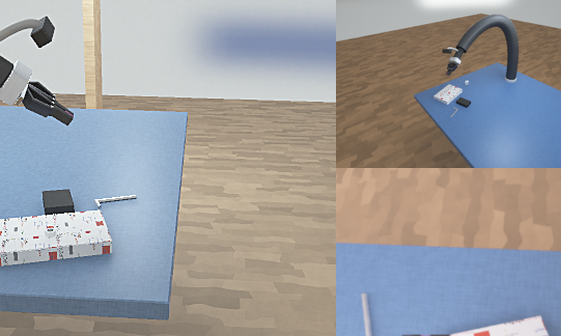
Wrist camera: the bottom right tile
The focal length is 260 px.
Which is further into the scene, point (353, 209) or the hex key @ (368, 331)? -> point (353, 209)
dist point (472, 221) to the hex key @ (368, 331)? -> ~88.8 cm
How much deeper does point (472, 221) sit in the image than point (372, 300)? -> ~79.9 cm
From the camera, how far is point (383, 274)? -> ~38.1 cm
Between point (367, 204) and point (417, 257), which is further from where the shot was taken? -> point (367, 204)
